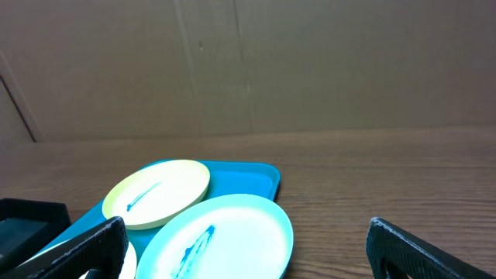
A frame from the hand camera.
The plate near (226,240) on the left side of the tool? yep
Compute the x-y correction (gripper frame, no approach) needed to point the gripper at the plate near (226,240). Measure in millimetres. left 26 and down 186
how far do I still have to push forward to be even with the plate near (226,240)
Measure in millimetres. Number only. 171
